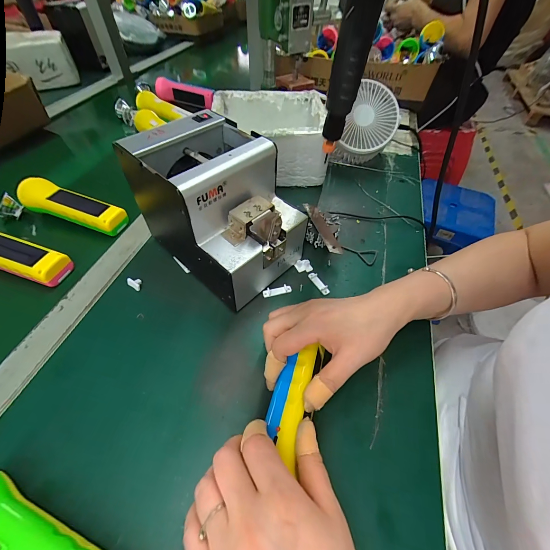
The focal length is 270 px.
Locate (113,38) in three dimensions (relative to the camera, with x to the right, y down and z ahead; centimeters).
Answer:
(-41.9, -61.3, 69.2)

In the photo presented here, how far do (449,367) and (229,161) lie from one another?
0.335 m

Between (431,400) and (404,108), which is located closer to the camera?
(431,400)

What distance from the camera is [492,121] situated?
1.990 metres

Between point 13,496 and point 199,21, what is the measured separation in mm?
1272

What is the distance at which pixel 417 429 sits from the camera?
261mm

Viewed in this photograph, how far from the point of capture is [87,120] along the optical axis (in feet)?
2.645

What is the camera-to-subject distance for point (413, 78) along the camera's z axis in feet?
2.016

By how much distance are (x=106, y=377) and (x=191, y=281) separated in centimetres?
13.8

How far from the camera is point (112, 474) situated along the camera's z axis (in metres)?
0.222

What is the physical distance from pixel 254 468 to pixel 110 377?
0.183 m

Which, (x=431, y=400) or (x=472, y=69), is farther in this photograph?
(x=472, y=69)

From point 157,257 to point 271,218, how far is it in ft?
0.602

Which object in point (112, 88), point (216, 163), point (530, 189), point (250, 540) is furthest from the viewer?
point (530, 189)

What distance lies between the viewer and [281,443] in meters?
0.208

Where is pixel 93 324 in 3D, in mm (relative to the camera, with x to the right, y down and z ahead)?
(-207, 57, 306)

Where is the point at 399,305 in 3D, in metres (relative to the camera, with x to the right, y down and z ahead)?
(0.116, 0.029, 0.252)

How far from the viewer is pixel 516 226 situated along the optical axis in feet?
4.868

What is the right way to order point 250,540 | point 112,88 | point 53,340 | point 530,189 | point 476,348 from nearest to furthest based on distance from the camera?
point 250,540
point 53,340
point 476,348
point 112,88
point 530,189

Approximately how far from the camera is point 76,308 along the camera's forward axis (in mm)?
317

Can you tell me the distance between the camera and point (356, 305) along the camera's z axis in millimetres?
253

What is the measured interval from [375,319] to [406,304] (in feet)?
0.127

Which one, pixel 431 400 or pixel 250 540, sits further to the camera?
pixel 431 400
